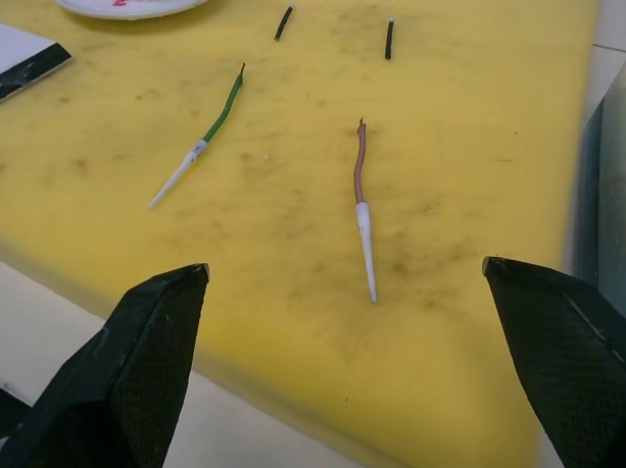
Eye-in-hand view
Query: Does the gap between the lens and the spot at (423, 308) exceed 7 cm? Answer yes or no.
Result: Yes
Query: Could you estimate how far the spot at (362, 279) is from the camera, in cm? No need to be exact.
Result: 15 cm
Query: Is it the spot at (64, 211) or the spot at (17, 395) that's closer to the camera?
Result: The spot at (17, 395)
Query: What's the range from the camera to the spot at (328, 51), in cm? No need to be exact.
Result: 25 cm
